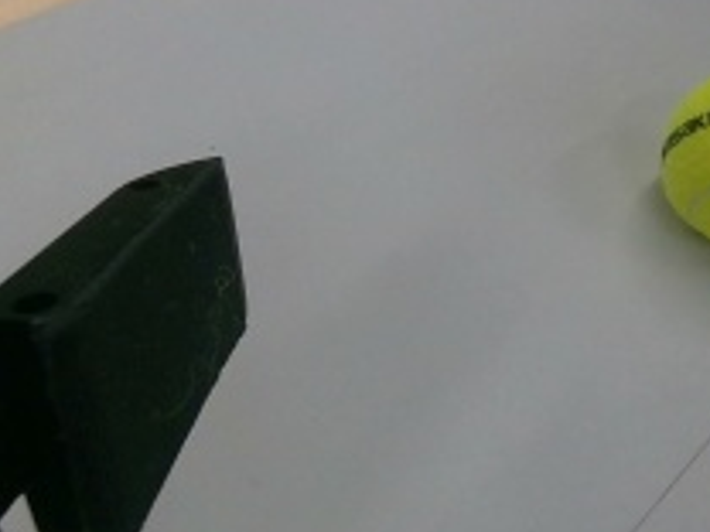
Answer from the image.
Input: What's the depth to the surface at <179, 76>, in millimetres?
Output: approximately 311 mm
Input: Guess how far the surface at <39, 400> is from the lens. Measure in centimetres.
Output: approximately 7.2 cm
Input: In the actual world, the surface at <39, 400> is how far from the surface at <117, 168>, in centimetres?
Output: approximately 22.3 cm
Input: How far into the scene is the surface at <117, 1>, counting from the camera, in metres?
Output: approximately 0.336 m
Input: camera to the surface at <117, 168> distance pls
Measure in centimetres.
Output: approximately 28.3 cm
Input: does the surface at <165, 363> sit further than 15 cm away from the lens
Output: no
